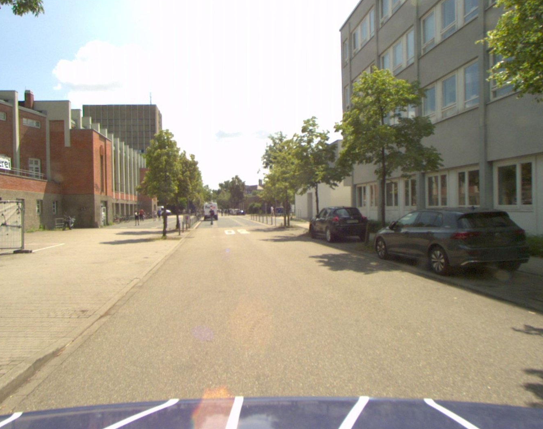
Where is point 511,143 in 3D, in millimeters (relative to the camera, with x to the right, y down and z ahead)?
(8446, -2544, 13974)

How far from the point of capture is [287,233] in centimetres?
2443

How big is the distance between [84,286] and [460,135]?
15792 mm

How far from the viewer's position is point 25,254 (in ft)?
43.1

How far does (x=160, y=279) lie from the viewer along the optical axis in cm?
887

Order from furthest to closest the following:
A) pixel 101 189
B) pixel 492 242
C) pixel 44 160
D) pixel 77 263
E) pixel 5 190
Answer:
1. pixel 101 189
2. pixel 44 160
3. pixel 5 190
4. pixel 77 263
5. pixel 492 242

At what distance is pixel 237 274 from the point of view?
30.6 feet

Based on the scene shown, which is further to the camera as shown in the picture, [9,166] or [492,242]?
[9,166]

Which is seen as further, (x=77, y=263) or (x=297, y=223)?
(x=297, y=223)

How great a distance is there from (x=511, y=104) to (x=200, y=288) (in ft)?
42.5

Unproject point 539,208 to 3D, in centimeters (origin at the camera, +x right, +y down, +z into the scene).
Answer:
(884, -18, 1320)

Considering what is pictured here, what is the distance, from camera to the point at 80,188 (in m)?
32.1

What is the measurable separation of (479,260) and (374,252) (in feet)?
12.7

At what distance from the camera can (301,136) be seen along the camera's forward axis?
2134cm

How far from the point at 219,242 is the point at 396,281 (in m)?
10.8

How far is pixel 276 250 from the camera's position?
1416 cm

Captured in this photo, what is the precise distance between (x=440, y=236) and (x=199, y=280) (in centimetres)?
548

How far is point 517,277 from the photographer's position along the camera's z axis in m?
8.43

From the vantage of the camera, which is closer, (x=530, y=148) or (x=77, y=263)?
(x=77, y=263)

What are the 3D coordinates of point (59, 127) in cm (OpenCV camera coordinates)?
(-1919, -784, 3170)

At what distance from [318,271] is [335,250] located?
5.16 metres

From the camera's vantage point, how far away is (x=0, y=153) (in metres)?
27.3

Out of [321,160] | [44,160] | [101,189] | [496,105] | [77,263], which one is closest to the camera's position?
[77,263]
